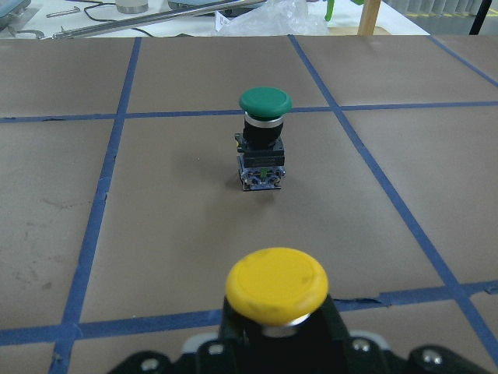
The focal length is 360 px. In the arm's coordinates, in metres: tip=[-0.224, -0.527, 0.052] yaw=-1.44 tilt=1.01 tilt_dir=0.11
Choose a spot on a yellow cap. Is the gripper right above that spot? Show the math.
Yellow cap: at (277, 286)
Going straight down, the gripper lands at: (277, 320)
Offset right in the picture: about -0.003 m
Offset up in the picture: about -0.004 m
Picture right, in the arm's axes = (cos(yaw), sin(yaw)) = (cos(-1.44), sin(-1.44)) = (0.130, -0.991)
Picture up, in the arm's axes = (-sin(yaw), cos(yaw)) = (0.991, 0.130)
Move = offset right * picture right + offset up * picture up = -0.003 * (0.130, -0.991) + (-0.004) * (0.991, 0.130) = (-0.004, 0.002) m
Target = tip + move = (-0.224, -0.527) + (-0.004, 0.002) = (-0.228, -0.525) m
Length of the move = sqrt((-0.004)^2 + 0.002^2) = 0.004 m
Lined up (within 0.02 m)? 0.004 < 0.02, so yes
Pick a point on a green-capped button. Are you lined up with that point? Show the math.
Green-capped button: at (265, 103)
Going straight down, the gripper lands at: (277, 320)
Offset right in the picture: about -0.002 m
Offset up in the picture: about 0.148 m
Picture right, in the arm's axes = (cos(yaw), sin(yaw)) = (cos(-1.44), sin(-1.44)) = (0.130, -0.991)
Picture up, in the arm's axes = (-sin(yaw), cos(yaw)) = (0.991, 0.130)
Move = offset right * picture right + offset up * picture up = -0.002 * (0.130, -0.991) + 0.148 * (0.991, 0.130) = (0.146, 0.021) m
Target = tip + move = (-0.224, -0.527) + (0.146, 0.021) = (-0.078, -0.506) m
Length of the move = sqrt(0.146^2 + 0.021^2) = 0.148 m
Lined up (within 0.02 m)? 0.148 >= 0.02, so no
